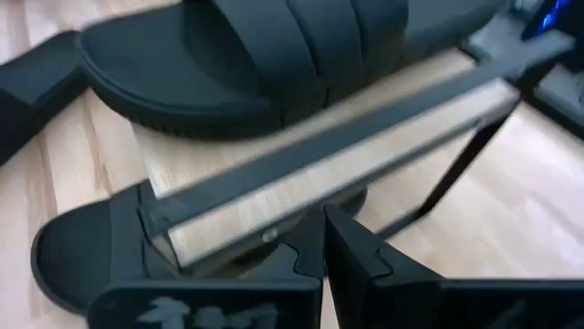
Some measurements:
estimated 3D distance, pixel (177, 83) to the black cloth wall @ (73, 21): not in this picture
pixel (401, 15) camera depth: 13.4 cm
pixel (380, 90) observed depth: 15.5 cm
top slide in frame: yes
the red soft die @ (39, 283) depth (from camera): not visible
